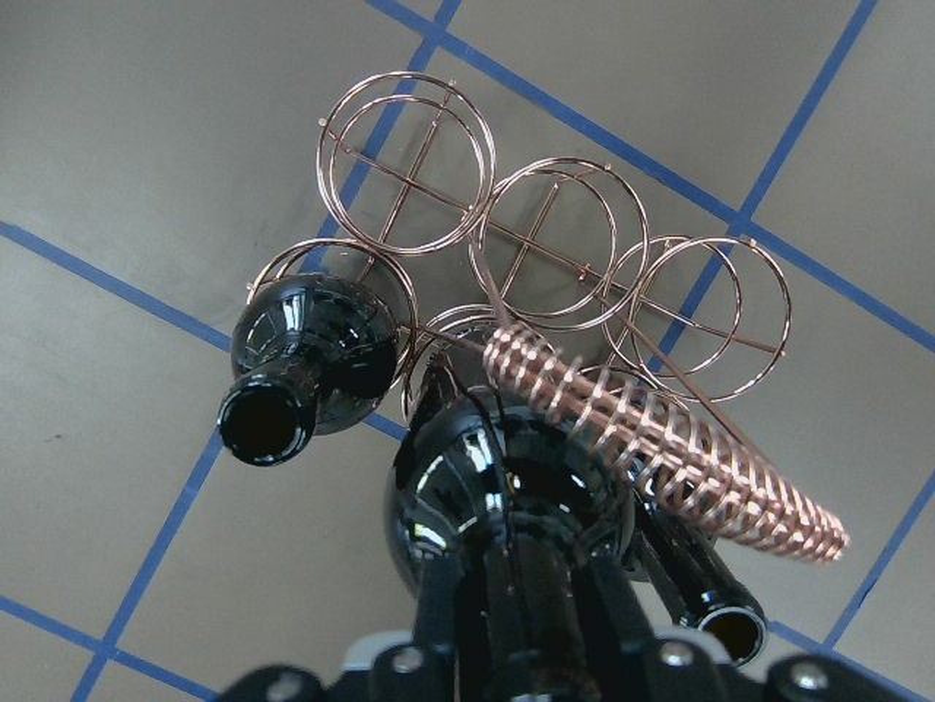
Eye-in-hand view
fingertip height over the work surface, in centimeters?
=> 30.6
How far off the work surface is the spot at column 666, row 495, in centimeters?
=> 30.4
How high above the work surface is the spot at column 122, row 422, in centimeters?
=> 0.0
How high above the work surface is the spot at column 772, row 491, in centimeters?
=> 31.4
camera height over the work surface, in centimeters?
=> 45.2
